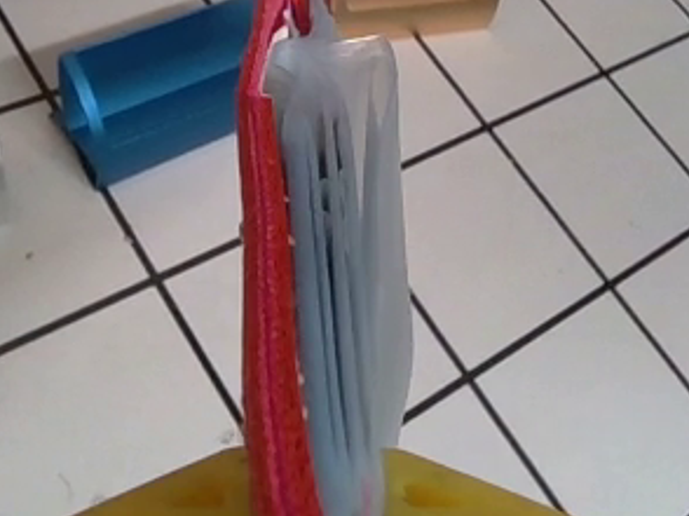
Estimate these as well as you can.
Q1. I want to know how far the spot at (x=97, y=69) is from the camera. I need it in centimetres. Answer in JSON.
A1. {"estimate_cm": 36.9}

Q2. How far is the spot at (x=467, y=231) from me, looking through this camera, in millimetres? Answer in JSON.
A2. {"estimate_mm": 451}

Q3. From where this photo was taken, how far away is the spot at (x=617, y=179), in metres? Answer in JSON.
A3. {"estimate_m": 0.502}

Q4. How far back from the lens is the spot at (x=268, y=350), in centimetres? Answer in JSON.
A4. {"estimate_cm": 6.6}

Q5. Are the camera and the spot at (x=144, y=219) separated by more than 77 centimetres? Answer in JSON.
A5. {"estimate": false}

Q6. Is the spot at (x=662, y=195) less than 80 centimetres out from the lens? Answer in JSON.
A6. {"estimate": true}

